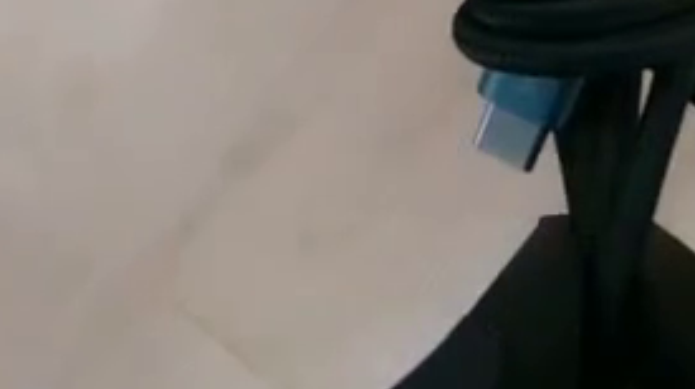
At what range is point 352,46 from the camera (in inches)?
7.74

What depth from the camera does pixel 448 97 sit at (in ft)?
0.630

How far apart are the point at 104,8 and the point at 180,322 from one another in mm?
80

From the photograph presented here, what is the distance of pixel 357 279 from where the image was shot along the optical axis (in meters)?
0.207

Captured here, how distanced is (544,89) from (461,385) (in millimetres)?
39

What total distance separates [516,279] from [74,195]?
16.4 centimetres

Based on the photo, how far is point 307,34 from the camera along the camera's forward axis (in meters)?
0.199

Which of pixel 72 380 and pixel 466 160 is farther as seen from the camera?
pixel 72 380

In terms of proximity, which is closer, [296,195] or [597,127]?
[597,127]

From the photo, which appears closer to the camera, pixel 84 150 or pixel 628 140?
pixel 628 140

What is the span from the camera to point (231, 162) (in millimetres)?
211

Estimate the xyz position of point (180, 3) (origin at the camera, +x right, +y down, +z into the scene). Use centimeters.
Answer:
(-4.0, -4.7, 20.7)

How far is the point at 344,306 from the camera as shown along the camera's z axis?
0.209 m

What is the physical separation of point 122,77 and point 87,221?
0.125 feet

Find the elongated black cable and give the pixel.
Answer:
(610, 31)

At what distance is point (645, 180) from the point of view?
0.283 ft

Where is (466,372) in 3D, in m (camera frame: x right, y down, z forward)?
(0.010, 0.014, 0.065)

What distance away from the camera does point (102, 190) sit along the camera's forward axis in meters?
0.221
